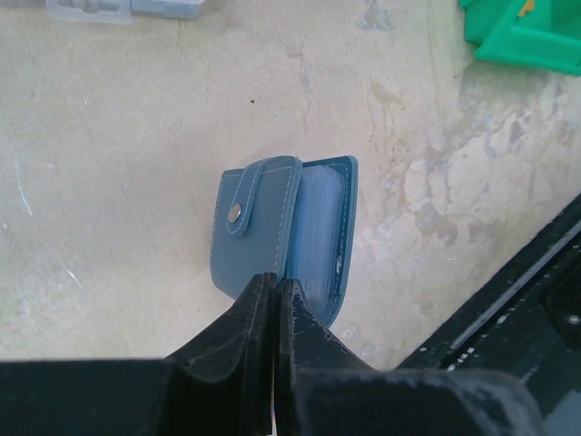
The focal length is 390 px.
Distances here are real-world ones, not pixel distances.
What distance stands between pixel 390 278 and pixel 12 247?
26.9 centimetres

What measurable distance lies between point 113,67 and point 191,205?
10.2 cm

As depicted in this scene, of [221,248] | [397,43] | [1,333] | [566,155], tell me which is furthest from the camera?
[566,155]

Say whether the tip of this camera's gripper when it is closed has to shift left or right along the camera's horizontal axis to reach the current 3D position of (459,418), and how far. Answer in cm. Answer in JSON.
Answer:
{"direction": "right", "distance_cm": 1.8}

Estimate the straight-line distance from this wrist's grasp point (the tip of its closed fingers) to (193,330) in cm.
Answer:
15.2

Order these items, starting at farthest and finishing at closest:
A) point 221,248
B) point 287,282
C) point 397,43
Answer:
point 397,43
point 221,248
point 287,282

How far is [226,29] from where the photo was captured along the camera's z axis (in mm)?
278

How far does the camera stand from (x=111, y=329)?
0.259m

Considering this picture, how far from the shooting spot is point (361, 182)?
313 mm

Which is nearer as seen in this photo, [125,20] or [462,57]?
[125,20]

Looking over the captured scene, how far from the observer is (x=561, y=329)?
371mm

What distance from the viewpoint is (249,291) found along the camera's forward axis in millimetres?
121

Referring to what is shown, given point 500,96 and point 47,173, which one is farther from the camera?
point 500,96

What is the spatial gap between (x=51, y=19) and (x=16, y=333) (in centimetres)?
19.6

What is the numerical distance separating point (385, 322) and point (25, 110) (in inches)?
11.70

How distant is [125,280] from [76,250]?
0.117ft

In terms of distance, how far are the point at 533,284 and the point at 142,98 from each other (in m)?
0.374

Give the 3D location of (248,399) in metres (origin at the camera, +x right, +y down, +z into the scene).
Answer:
(-0.007, 0.029, 0.063)

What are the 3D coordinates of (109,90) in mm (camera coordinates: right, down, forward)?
(-118, -83, 256)

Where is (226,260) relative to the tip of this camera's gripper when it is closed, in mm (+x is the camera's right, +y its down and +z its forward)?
(-27, -4, 45)

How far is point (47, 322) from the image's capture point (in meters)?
0.247

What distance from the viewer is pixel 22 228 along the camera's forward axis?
0.242m

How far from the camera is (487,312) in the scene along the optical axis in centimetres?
35.7

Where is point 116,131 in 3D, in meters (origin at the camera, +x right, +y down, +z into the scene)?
(-0.114, -0.057, 0.258)

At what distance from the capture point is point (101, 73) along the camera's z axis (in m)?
0.254

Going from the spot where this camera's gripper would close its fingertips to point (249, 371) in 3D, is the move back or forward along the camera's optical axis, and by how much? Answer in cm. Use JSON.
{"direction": "back", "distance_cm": 7.9}

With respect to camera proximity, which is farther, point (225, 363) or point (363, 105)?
point (363, 105)
